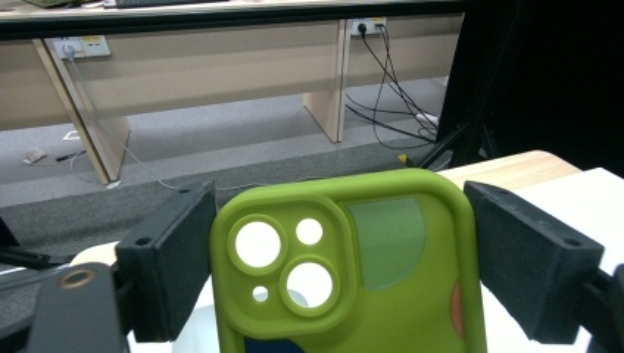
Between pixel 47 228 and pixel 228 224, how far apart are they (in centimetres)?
166.2

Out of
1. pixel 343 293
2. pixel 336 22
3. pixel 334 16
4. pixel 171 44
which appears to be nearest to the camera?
pixel 343 293

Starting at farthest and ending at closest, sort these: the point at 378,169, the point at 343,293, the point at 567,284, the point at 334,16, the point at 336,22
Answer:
the point at 378,169 → the point at 336,22 → the point at 334,16 → the point at 343,293 → the point at 567,284

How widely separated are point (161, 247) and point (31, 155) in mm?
2264

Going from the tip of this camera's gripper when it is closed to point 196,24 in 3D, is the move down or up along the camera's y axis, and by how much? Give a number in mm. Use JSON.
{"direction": "up", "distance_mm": 460}

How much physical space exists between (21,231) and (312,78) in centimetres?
145.0

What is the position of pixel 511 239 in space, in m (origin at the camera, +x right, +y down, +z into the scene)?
(0.049, 0.015, 0.077)

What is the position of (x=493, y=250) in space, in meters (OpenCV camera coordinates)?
(0.048, 0.019, 0.084)

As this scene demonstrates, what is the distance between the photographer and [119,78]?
135.6 centimetres

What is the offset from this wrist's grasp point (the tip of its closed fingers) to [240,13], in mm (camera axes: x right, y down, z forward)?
(-223, -498, 841)

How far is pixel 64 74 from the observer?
49.56 inches

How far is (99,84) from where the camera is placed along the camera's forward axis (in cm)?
133.9

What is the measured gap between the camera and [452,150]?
153.1 cm

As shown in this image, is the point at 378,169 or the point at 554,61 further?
the point at 378,169

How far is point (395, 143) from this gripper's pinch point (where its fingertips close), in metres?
1.801

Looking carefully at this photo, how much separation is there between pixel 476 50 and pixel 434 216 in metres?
1.380

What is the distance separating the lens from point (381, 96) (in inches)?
91.79

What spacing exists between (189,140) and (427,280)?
6.490ft

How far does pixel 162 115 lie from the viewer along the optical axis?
216.6 cm

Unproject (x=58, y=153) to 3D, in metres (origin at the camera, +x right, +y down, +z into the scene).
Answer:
(-1.424, -0.131, 1.778)

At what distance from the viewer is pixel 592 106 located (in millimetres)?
984

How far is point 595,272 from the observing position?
0.213ft

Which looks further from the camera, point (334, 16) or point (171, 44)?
point (171, 44)

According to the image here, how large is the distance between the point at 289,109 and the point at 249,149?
1.799ft

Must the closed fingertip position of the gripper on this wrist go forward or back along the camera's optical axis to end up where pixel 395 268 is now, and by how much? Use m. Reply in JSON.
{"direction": "back", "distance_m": 0.024}

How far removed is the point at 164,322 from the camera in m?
0.070

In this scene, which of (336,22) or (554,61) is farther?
(336,22)
